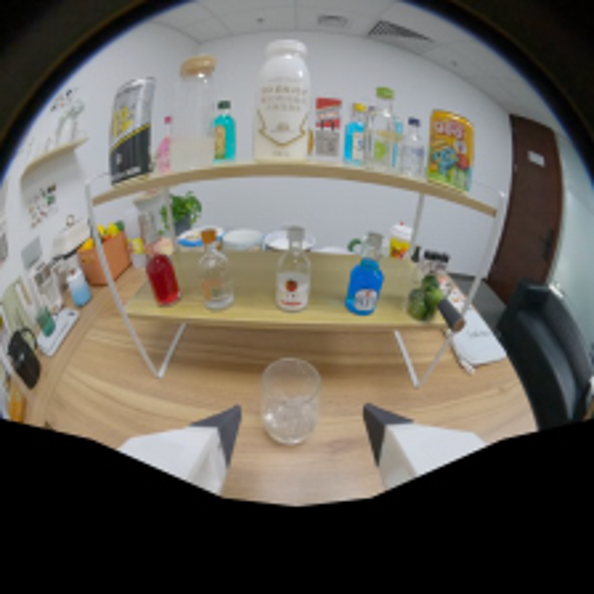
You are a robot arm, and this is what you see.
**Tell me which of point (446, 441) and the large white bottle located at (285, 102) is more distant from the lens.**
large white bottle located at (285, 102)

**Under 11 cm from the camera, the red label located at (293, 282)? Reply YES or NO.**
NO

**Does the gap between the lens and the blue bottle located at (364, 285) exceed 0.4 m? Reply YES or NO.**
NO

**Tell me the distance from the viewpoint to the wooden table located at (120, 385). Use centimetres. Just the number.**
32.1

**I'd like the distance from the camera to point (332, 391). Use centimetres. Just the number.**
36.4

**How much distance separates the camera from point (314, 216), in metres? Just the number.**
1.972

